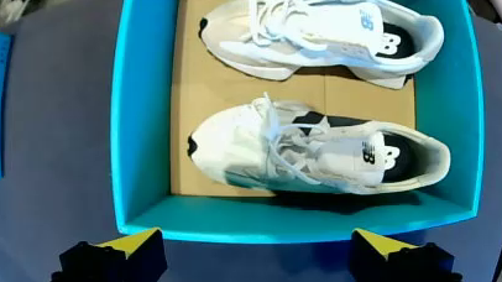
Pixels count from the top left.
Question: I need the 3D location of the shoe tongue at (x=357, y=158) in the camera's coordinate frame (x right, y down, z forward). What is it in millimeters?
Answer: (96, 19, 237)

Question: In the camera's frame, with x right, y down, z forward, what is the (x, y, z) position of the black insole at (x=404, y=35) in millimeters?
Answer: (195, -138, 287)

